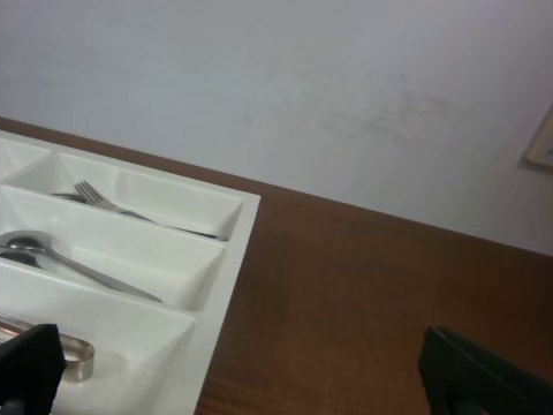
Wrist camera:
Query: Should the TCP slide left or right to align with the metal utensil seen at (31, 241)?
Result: left
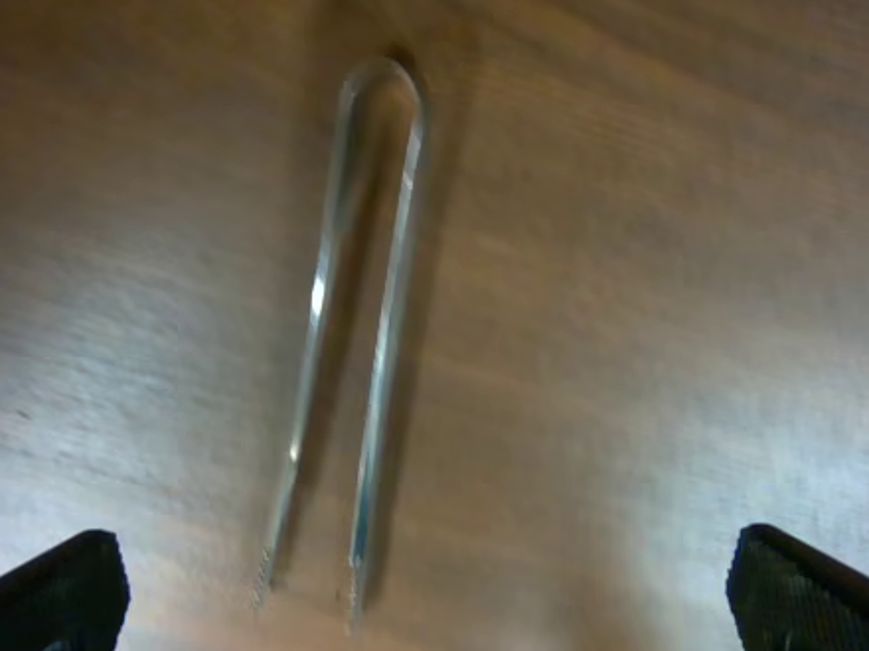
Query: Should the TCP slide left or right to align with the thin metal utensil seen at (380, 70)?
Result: left
